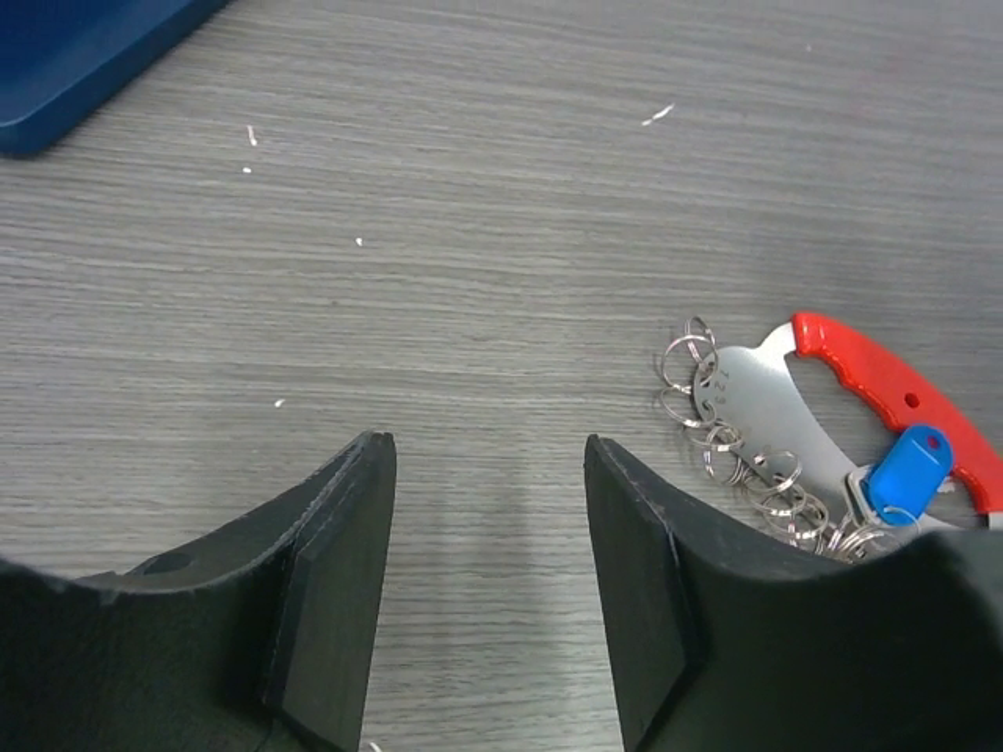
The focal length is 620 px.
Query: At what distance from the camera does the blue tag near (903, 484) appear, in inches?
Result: 9 inches
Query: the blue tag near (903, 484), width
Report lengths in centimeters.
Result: 2 centimeters
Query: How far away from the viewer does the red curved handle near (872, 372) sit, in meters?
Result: 0.26 meters
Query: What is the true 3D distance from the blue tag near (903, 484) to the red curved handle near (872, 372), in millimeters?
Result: 48 millimeters
